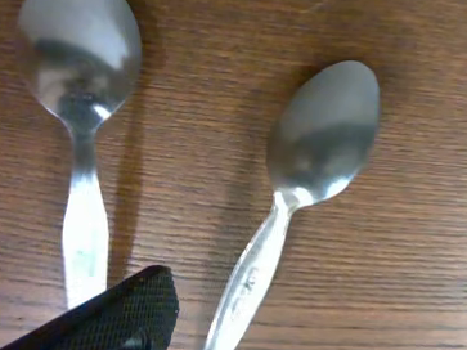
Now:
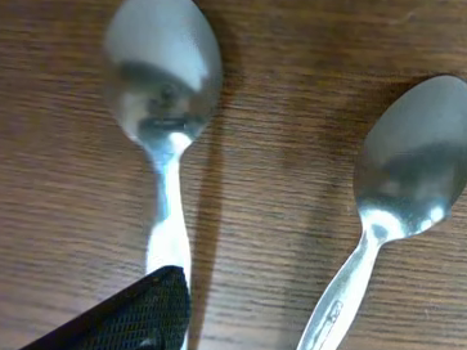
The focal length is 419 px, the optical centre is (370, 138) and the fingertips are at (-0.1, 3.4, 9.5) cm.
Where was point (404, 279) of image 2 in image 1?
[317, 248]
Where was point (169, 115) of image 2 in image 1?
[87, 93]
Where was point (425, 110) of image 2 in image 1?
[332, 92]
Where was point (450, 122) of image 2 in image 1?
[355, 104]
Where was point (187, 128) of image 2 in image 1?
[106, 106]
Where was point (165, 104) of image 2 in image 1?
[84, 82]
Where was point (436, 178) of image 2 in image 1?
[341, 155]
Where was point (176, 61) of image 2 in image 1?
[96, 40]
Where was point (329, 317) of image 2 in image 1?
[246, 284]
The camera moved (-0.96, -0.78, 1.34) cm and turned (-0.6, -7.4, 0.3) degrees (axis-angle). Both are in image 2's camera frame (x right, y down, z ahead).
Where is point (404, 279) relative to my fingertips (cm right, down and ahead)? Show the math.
Same point in image 1: (317, 248)
Lens distortion: small
Corrected for the turn = (317, 248) rotated by (0.6, 7.4, -0.3) degrees = (372, 243)
Shift in y = 243 - 279 = -36 px
Pixels from centre = 243 - 138 = 105 px
Depth = (focal length · move down - pixels from centre · move ahead) / shift = (419 · (-0.78) - 105 · 1.34) / (-36) = (-326.82 - 140.7) / (-36) = -467.52 / (-36) = 13.0 cm
Right of the camera = (x - centre x) · depth / focal length = (404 - 370) · 13.0 / 419 = 1.1 cm
Down from the camera = (y - centre y) · depth / focal length = (279 - 138) · 13.0 / 419 = 4.4 cm
Offset = (right, down, depth) - fingertips = (1.1, 4.4, 13.0) - (-0.1, 3.4, 9.5) = (1.2, 1.0, 3.5) cm
Is that point where the fingertips would close? no
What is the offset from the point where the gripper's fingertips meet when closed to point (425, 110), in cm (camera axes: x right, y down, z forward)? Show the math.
Same point in image 1: (332, 92)
Lens distortion: small
Corrected for the turn = (332, 92) rotated by (0.6, 7.4, -0.3) degrees = (386, 88)
Shift in x = 386 - 425 = -39 px
Pixels from centre = 386 - 370 = 16 px
Depth = (focal length · move right - pixels from centre · move ahead) / shift = (419 · (-0.96) - 16 · 1.34) / (-39) = (-402.24 - 21.44) / (-39) = -423.68 / (-39) = 10.9 cm
Right of the camera = (x - centre x) · depth / focal length = (425 - 370) · 10.9 / 419 = 1.4 cm
Down from the camera = (y - centre y) · depth / focal length = (110 - 138) · 10.9 / 419 = -0.7 cm
Offset = (right, down, depth) - fingertips = (1.4, -0.7, 10.9) - (-0.1, 3.4, 9.5) = (1.5, -4.1, 1.4) cm
Is that point where the fingertips would close? no
